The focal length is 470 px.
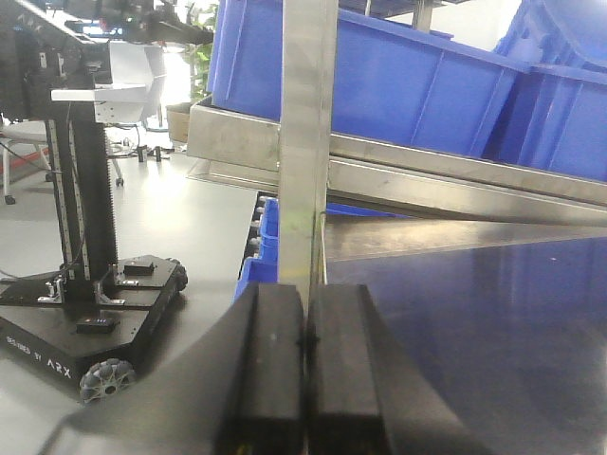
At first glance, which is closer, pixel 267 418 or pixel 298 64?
pixel 267 418

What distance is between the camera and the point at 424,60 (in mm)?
671

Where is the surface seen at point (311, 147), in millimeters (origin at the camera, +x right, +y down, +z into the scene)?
(24, -73, 578)

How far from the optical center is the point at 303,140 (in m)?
0.576

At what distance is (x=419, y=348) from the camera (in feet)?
1.134

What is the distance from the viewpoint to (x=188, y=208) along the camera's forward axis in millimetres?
2771

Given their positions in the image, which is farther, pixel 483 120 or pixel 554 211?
pixel 483 120

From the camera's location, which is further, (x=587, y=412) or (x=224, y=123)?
(x=224, y=123)

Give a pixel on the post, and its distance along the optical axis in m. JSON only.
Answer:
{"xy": [308, 142], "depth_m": 0.577}

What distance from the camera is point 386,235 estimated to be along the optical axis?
1.832 feet

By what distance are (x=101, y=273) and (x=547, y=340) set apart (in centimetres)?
134.0

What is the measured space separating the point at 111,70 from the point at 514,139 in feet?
3.155

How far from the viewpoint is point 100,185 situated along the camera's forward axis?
1.372 m

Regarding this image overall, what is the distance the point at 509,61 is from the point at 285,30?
0.352 m

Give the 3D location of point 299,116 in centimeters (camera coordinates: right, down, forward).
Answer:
(0.9, -10.9, 56.7)

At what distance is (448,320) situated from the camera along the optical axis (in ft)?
1.278

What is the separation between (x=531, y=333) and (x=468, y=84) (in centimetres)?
42.5

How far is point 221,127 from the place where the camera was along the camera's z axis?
24.41 inches
